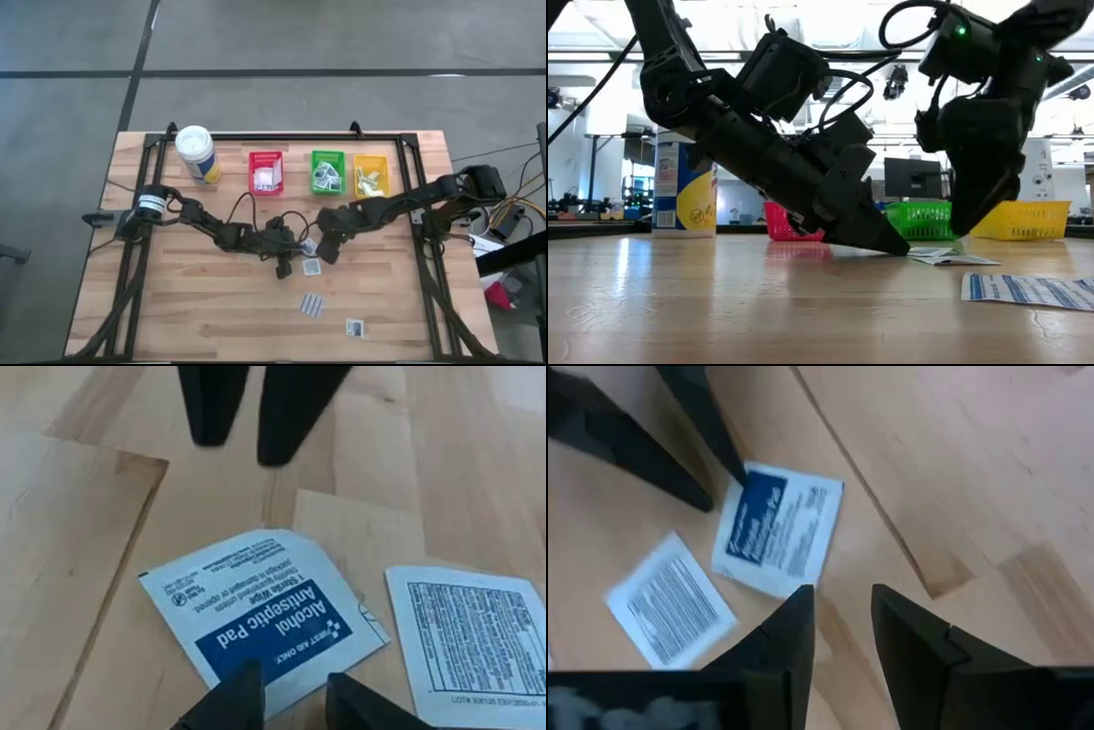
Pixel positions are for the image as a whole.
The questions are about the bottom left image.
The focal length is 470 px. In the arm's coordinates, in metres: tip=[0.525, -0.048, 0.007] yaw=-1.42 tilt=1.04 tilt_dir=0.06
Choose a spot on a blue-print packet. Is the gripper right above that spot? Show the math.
Blue-print packet: pixel (267, 621)
Where the gripper would land: (292, 691)
Offset right in the picture ≈ -0.006 m
Offset up in the picture ≈ 0.017 m
Picture right, in the arm's axes = (cos(yaw), sin(yaw)) = (cos(-1.42), sin(-1.42)) = (0.150, -0.989)
Picture up, in the arm's axes = (-sin(yaw), cos(yaw)) = (0.989, 0.150)
Move = offset right * picture right + offset up * picture up = -0.006 * (0.150, -0.989) + 0.017 * (0.989, 0.150) = (0.016, 0.008) m
Target = tip + move = (0.525, -0.048) + (0.016, 0.008) = (0.541, -0.040) m
Length of the move = sqrt(0.016^2 + 0.008^2) = 0.018 m
Lined up (within 0.02 m)? 0.018 < 0.02, so yes
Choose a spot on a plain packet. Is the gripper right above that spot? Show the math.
Plain packet: pixel (488, 647)
Where the gripper would land: (292, 691)
Offset right in the picture ≈ 0.051 m
Offset up in the picture ≈ 0.014 m
Picture right, in the arm's axes = (cos(yaw), sin(yaw)) = (cos(-1.42), sin(-1.42)) = (0.150, -0.989)
Picture up, in the arm's axes = (-sin(yaw), cos(yaw)) = (0.989, 0.150)
Move = offset right * picture right + offset up * picture up = 0.051 * (0.150, -0.989) + 0.014 * (0.989, 0.150) = (0.021, -0.048) m
Target = tip + move = (0.525, -0.048) + (0.021, -0.048) = (0.546, -0.096) m
Length of the move = sqrt(0.021^2 + (-0.048)^2) = 0.052 m
Lined up (within 0.02 m)? 0.052 >= 0.02, so no
